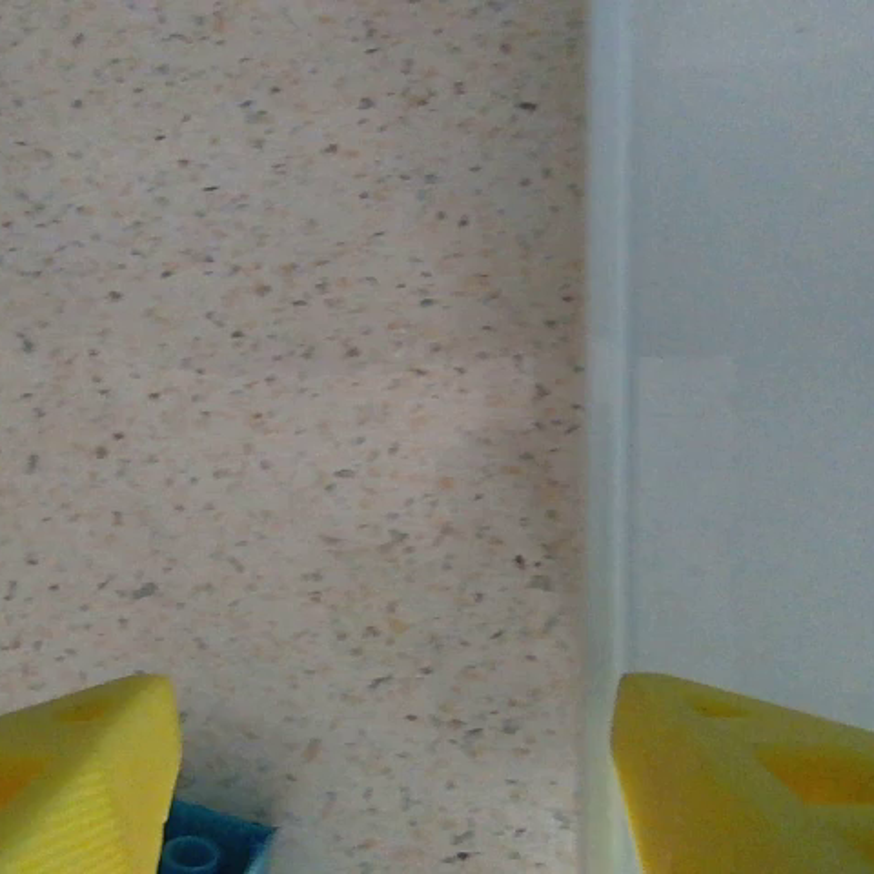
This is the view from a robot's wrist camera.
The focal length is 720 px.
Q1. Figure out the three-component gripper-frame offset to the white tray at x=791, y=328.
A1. Right by 93 mm, up by 23 mm, forward by 92 mm.

